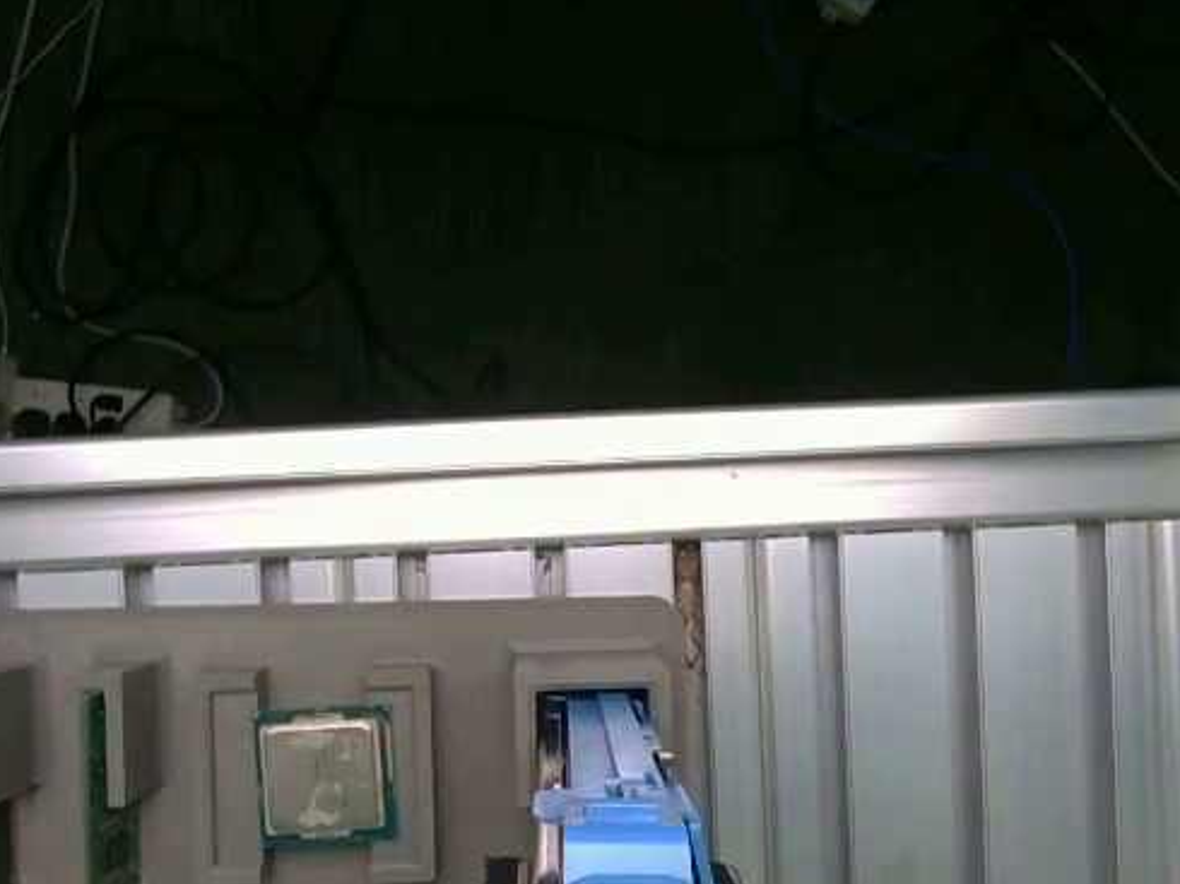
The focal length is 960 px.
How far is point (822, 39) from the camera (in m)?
1.107
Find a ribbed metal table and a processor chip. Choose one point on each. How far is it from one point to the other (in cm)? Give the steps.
Ribbed metal table: at (1000, 738), depth ≈ 28.0 cm
Processor chip: at (321, 774), depth ≈ 25.6 cm
Gap in the image plane ≈ 19.4 cm
Depth gap = 28.0 − 25.6 = 2.4 cm
Total distance = √(gap in the image plane² + depth gap²) = √(19.4² + 2.4²) = 19.5 cm
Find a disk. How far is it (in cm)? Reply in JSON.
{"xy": [596, 738], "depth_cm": 19.6}
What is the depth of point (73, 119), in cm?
110.6
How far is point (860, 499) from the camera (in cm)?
27.9
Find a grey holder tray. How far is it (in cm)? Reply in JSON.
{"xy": [63, 649], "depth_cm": 26.6}
